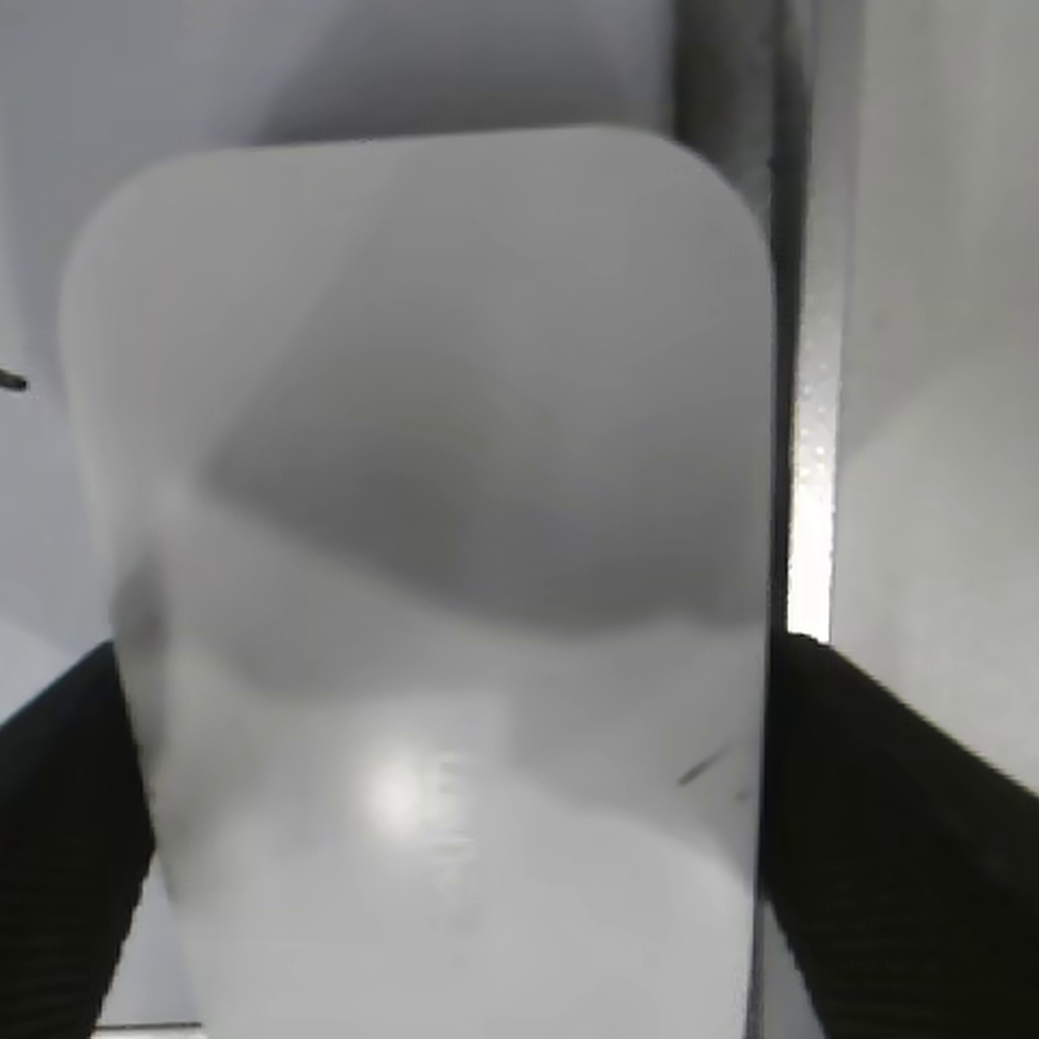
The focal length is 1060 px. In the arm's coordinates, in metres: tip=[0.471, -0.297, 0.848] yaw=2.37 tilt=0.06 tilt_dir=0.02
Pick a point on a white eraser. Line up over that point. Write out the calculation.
White eraser: pixel (433, 433)
Going straight down, the gripper lands at: (449, 702)
Error right in the picture ≈ -0.001 m
Error up in the picture ≈ 0.040 m
Picture right, in the arm's axes = (cos(yaw), sin(yaw)) = (cos(2.37), sin(2.37)) = (-0.717, 0.697)
Picture up, in the arm's axes = (-sin(yaw), cos(yaw)) = (-0.697, -0.717)
Move = error right × picture right + error up × picture up = -0.001 × (-0.717, 0.697) + 0.040 × (-0.697, -0.717) = (-0.027, -0.029) m
Goal = tip + move = (0.471, -0.297) + (-0.027, -0.029) = (0.444, -0.326) m
Distance to move = √((-0.027)² + (-0.029)²) = 0.040 m
Lined up before the move (within 0.02 m)? 0.040 ≥ 0.02, so no
